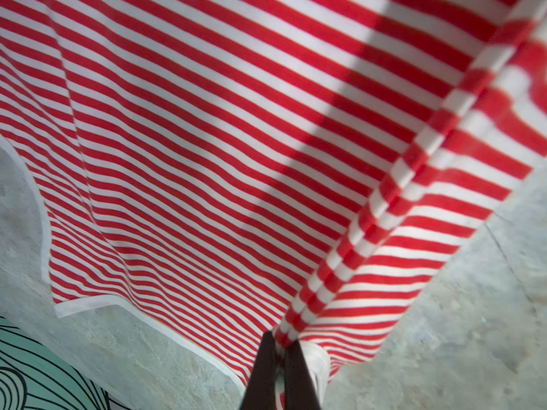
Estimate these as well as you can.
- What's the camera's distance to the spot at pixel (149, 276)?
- 0.194 m
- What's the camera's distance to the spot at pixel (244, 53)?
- 0.104 m
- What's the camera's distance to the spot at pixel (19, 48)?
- 0.141 m
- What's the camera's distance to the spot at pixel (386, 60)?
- 0.090 m
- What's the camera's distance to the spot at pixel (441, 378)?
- 0.142 m
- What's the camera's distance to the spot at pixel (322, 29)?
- 0.092 m
